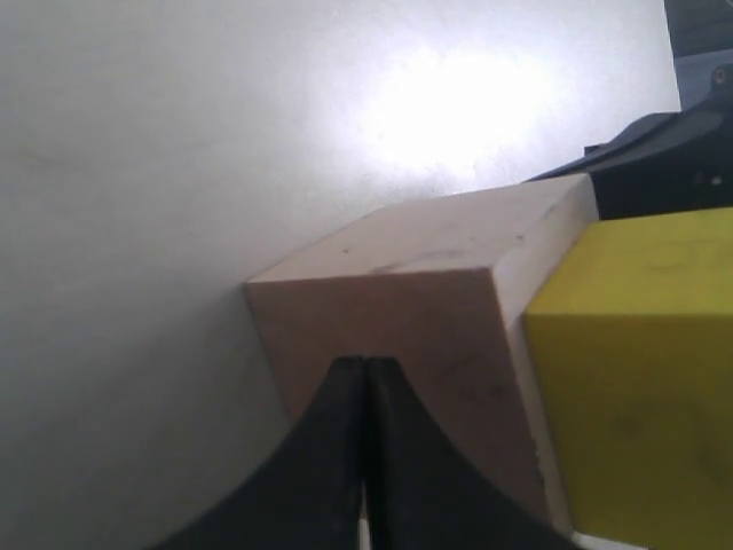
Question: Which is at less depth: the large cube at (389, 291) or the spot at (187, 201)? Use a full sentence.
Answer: Of the large cube at (389, 291) and the spot at (187, 201), the camera is closer to the large cube at (389, 291).

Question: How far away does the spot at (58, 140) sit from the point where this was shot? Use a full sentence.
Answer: From the lens, the spot at (58, 140) is about 130 millimetres away.

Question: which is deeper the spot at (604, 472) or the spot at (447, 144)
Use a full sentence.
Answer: Looking at the spot at (604, 472) and the spot at (447, 144), the one further back is the spot at (447, 144).

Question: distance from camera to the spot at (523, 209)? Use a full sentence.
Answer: Relative to the camera, the spot at (523, 209) sits at a depth of 154 millimetres.

